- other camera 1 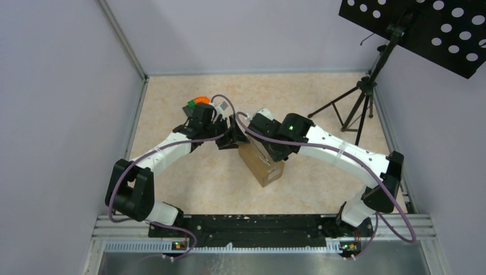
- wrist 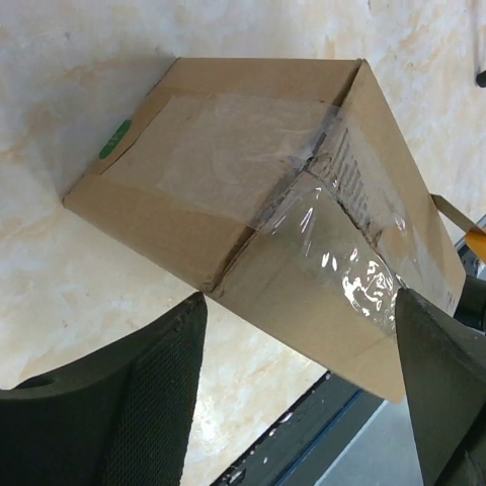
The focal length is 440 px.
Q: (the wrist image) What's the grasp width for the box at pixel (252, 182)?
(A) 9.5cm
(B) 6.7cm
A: (A)
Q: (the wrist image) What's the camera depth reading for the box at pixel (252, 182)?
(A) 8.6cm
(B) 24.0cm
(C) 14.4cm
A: (C)
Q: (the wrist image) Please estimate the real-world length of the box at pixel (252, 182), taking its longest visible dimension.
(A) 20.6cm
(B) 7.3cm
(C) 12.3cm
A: (A)
